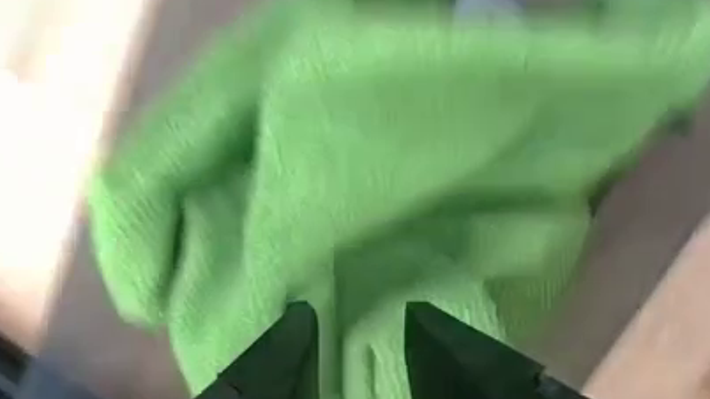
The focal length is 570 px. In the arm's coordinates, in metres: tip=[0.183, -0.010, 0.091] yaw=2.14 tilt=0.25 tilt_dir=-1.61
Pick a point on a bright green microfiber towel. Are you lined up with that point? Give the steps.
Bright green microfiber towel: pixel (368, 161)
Going straight down, the gripper lands at: (374, 287)
Error right in the picture ~ -0.001 m
Error up in the picture ~ 0.032 m
Picture right, in the arm's axes = (cos(yaw), sin(yaw)) = (cos(2.14), sin(2.14)) = (-0.539, 0.842)
Picture up, in the arm's axes = (-sin(yaw), cos(yaw)) = (-0.842, -0.539)
Move = error right * picture right + error up * picture up = -0.001 * (-0.539, 0.842) + 0.032 * (-0.842, -0.539) = (-0.026, -0.018) m
Target = tip + move = (0.183, -0.010) + (-0.026, -0.018) = (0.157, -0.028) m
Length of the move = sqrt((-0.026)**2 + (-0.018)**2) = 0.032 m
Lined up (within 0.02 m)? 0.032 >= 0.02, so no
